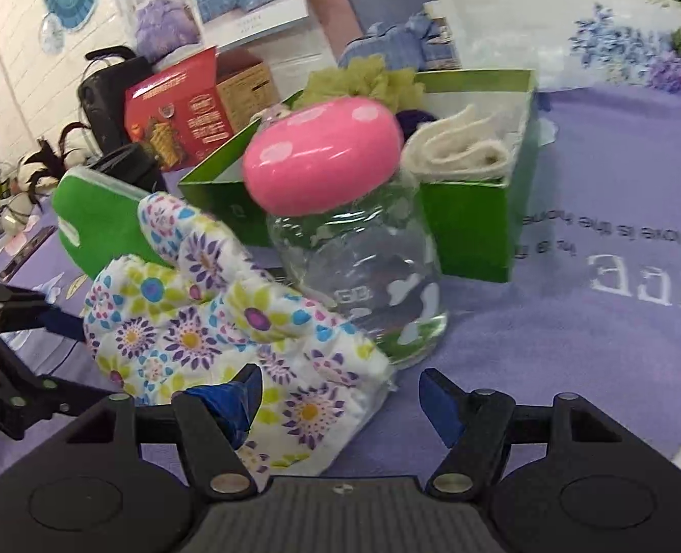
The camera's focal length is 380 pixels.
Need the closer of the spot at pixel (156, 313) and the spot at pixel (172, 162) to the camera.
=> the spot at pixel (156, 313)
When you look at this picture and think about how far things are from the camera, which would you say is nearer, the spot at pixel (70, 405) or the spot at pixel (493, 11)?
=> the spot at pixel (70, 405)
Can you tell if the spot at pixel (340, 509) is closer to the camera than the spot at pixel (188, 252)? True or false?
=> true
